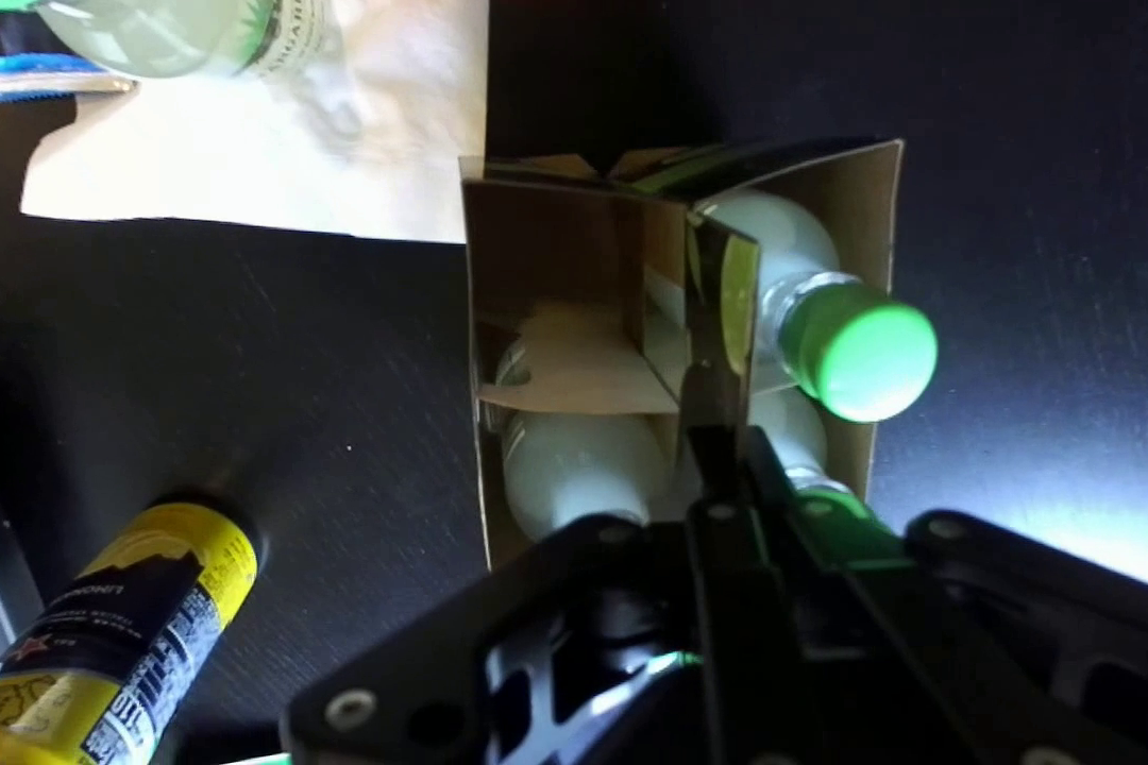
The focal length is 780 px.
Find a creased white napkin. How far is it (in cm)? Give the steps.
Pixel: (255, 171)
Edges: (78, 97), (483, 123)
Apparent span = sqrt((483 - 78)**2 + (123 - 97)**2) = 406 px
Actual span ~ 14.4 cm
Distance from the camera = focal length * actual span / apparent span = 780 * 14.4 / 406 = 27.7 cm
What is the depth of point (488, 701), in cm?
9.0
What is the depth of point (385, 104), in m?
0.28
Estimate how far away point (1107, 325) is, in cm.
33.9
